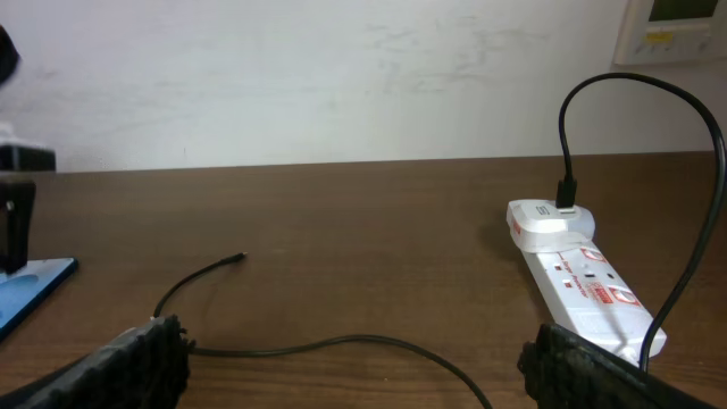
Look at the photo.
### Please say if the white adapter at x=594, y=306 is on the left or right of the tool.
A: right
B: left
A

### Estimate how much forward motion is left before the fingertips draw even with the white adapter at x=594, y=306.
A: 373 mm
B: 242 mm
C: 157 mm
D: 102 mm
C

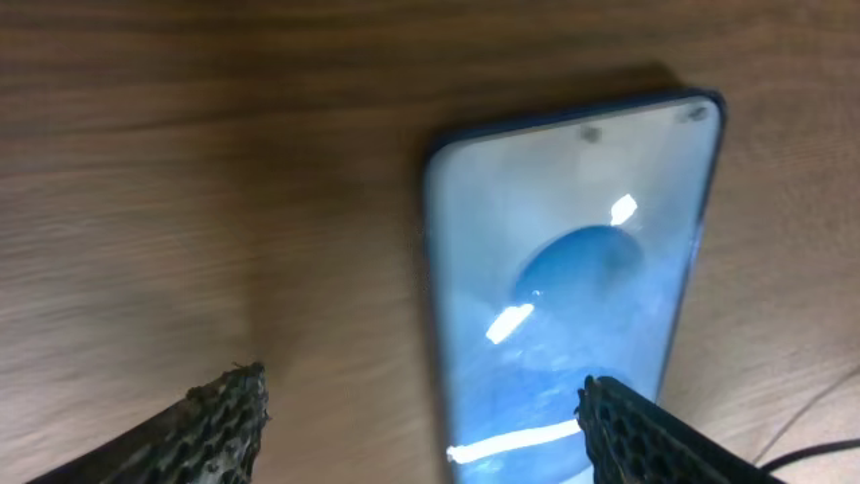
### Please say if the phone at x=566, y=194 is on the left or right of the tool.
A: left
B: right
B

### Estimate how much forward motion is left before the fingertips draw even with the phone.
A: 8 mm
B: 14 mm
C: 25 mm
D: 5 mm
C

